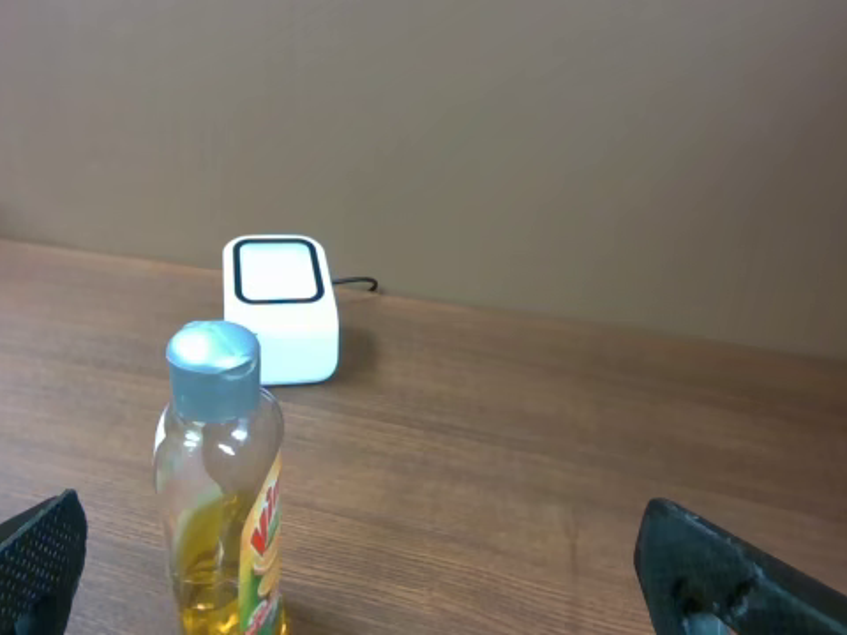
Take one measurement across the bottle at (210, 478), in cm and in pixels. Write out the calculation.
Real span ~ 4.3 cm
Opposite edges: (155, 479), (277, 477)
Span in the image = sqrt((277 - 155)**2 + (479 - 477)**2) = 122 px
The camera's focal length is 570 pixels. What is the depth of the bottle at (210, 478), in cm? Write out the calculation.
Depth = focal length * real span / span in the image = 570 * 4.3 / 122 = 20.1 cm
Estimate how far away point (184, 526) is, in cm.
20.4
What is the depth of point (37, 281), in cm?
61.6
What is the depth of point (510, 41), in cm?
51.4
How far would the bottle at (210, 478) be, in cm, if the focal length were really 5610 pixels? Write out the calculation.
Depth = focal length * real span / span in the image = 5610 * 4.3 / 122 = 197.7 cm
